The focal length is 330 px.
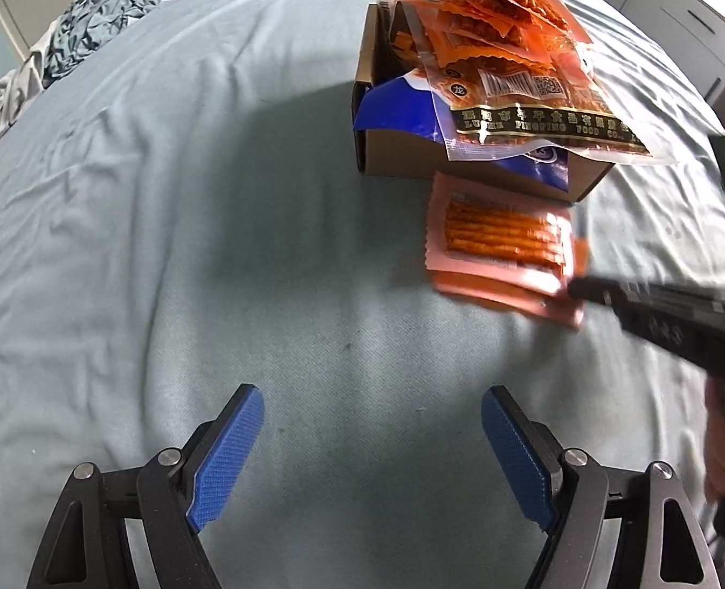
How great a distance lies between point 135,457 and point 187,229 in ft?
0.529

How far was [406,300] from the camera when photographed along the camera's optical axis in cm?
19.1

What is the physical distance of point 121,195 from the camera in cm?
23.0

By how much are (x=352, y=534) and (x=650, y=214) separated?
0.342m

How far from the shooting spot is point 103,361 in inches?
7.12

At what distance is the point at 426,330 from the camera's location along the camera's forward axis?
0.607 ft

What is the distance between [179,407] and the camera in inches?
6.71

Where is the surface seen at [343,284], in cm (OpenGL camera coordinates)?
(-1.1, 0.6, -19.5)

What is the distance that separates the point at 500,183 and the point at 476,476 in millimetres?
190

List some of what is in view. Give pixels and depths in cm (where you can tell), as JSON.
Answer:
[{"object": "blue bag", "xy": [405, 109], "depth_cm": 13.4}, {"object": "cardboard box", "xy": [485, 168]}]

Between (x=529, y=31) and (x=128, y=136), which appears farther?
(x=128, y=136)

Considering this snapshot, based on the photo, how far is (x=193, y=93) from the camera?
273mm

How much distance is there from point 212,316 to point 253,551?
0.474ft

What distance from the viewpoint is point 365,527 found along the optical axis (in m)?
0.148

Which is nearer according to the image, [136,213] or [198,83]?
[136,213]

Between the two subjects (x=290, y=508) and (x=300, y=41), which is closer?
(x=290, y=508)

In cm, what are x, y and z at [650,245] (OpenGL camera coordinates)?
(24.3, 4.3, -20.1)

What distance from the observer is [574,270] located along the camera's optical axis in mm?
193
